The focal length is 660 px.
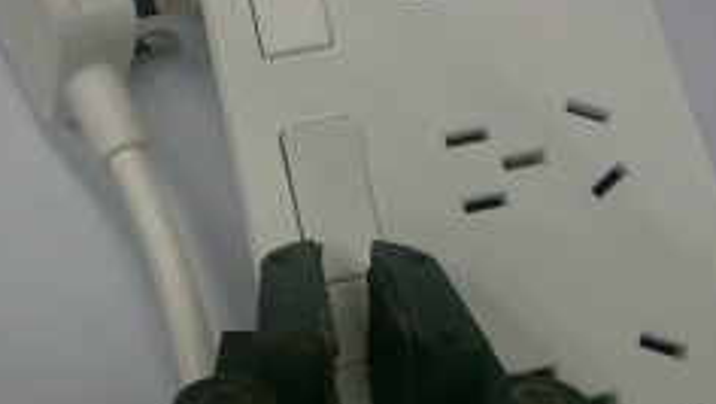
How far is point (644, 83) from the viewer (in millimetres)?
131

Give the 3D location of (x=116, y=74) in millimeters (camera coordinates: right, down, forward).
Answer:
(-47, -25, 126)

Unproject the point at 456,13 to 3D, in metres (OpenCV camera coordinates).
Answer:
(0.018, -0.036, 0.132)

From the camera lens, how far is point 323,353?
70mm

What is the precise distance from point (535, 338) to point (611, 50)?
5.7cm

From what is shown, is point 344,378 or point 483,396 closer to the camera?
point 483,396

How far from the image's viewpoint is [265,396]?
0.064m

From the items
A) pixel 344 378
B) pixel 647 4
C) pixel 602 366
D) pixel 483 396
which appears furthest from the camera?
pixel 647 4

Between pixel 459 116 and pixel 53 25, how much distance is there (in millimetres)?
74

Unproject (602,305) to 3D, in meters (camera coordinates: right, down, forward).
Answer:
(0.042, 0.018, 0.117)

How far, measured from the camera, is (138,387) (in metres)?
0.129

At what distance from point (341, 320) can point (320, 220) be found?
26 millimetres

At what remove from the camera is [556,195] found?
12.2 centimetres

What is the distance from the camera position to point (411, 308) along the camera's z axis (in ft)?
0.260

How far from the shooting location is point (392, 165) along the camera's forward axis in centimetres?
12.1

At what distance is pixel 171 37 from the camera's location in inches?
5.83

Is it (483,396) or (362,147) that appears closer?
(483,396)

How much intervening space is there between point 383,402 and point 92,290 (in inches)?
3.02

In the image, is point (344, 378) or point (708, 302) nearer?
point (344, 378)

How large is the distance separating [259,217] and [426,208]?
3.0 cm

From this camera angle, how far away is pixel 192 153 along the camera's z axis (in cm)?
14.5

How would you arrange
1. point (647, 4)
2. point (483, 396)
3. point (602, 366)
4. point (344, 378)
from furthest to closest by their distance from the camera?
point (647, 4), point (602, 366), point (344, 378), point (483, 396)
